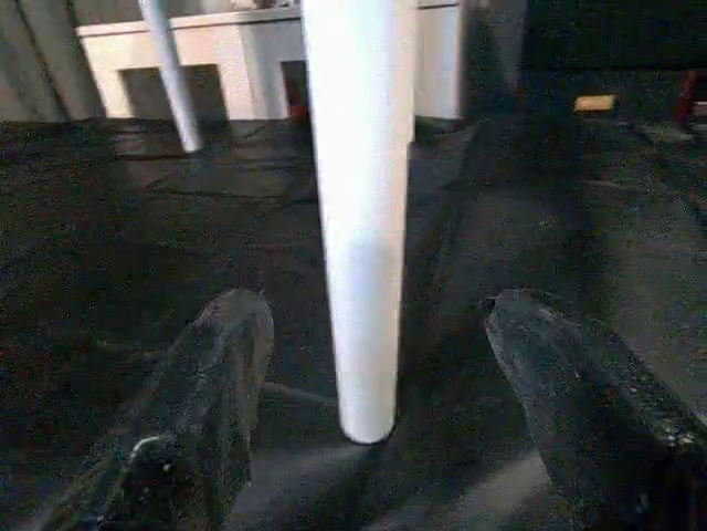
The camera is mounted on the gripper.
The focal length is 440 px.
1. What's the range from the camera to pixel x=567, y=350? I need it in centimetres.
about 7.3 cm
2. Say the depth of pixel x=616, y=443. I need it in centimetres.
about 6.2 cm
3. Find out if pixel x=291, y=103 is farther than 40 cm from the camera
yes
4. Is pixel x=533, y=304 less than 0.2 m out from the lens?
yes
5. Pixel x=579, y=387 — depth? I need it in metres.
about 0.068 m
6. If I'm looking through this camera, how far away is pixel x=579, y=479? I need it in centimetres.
about 7.0 cm
